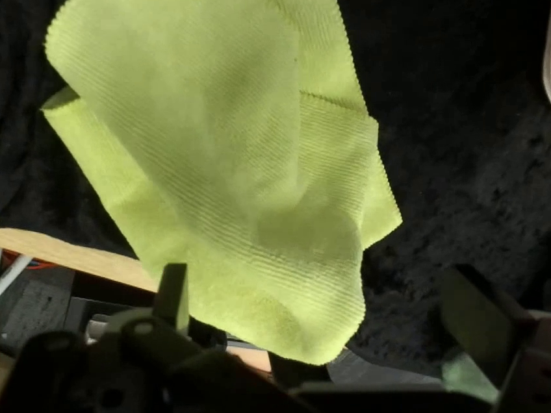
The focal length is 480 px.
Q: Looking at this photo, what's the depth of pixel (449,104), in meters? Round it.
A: 0.26 m.
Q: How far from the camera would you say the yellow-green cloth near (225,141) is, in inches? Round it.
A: 8 in.
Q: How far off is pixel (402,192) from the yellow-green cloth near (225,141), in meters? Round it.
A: 0.13 m.
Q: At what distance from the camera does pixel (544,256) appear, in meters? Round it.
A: 0.34 m.
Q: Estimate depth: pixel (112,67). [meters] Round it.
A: 0.19 m.
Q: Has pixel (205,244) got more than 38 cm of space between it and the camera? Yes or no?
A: No.
